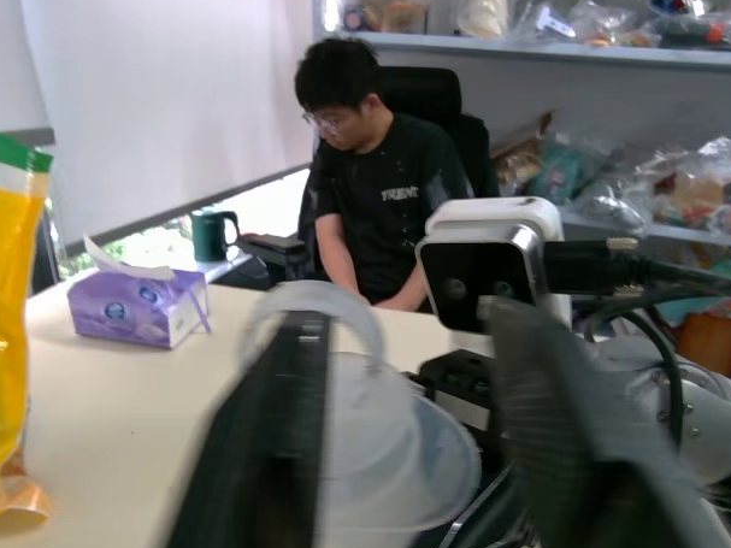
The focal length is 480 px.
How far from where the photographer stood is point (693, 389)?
0.226m

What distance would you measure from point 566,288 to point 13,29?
954 millimetres

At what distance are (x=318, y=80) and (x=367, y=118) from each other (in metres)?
0.145

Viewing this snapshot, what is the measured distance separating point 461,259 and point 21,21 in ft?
3.067

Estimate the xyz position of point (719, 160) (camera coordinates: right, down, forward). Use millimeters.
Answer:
(929, -298, 1250)

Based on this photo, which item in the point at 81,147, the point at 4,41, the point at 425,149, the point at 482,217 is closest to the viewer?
the point at 482,217

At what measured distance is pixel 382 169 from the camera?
3.777 feet

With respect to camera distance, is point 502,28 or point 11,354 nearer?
point 11,354

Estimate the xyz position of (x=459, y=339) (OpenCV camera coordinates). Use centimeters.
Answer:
(3.9, 2.8, 20.1)

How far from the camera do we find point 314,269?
123.6cm

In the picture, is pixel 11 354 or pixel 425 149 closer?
pixel 11 354

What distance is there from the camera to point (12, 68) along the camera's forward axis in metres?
0.763

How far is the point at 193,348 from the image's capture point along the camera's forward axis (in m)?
0.531

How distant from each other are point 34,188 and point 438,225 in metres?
0.315

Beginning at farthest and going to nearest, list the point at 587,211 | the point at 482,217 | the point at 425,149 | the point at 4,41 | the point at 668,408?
the point at 587,211 > the point at 425,149 > the point at 4,41 > the point at 668,408 > the point at 482,217

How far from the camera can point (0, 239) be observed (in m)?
0.317

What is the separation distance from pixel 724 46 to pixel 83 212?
1.487m

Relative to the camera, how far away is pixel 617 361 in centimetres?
23.2

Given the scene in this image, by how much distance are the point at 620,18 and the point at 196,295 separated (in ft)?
4.074

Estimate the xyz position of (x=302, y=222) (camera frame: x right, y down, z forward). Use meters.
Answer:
(-0.170, -0.138, 1.290)

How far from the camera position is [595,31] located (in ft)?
3.963

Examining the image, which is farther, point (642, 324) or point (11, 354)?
point (11, 354)

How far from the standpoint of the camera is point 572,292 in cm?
16.2
